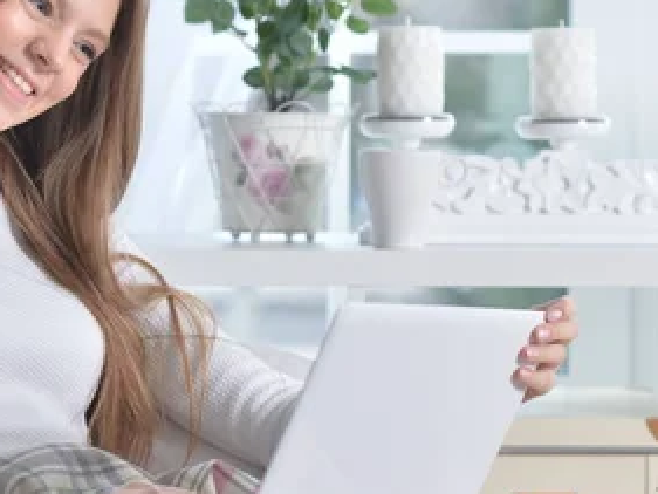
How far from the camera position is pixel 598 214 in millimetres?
2640

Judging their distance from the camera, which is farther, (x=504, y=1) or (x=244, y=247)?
(x=504, y=1)

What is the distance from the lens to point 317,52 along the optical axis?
2.59 metres

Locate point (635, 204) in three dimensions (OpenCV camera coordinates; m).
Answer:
(0.39, -0.05, 2.64)

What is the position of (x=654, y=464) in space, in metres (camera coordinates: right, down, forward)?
(0.40, 0.26, 2.50)

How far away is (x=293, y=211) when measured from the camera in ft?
8.35

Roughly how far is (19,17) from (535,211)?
863mm

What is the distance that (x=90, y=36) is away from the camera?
2057 mm

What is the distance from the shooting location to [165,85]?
268 centimetres

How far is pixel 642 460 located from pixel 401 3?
31.2 inches

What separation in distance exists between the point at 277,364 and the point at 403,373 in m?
0.68

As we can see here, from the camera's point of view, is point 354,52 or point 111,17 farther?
point 354,52

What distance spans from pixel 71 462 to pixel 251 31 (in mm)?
1103

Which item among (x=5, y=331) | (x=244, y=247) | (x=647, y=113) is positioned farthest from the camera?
(x=647, y=113)

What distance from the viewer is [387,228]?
2470 mm

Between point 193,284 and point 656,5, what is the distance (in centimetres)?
90

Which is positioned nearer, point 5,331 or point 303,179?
point 5,331

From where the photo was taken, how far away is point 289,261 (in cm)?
242

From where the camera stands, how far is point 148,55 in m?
2.68

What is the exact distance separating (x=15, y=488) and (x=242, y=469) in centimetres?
36

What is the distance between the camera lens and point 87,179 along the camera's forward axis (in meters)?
2.14

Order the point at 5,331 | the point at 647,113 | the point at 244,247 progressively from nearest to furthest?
1. the point at 5,331
2. the point at 244,247
3. the point at 647,113

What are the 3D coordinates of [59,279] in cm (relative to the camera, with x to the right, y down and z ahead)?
(-27, 3, 206)
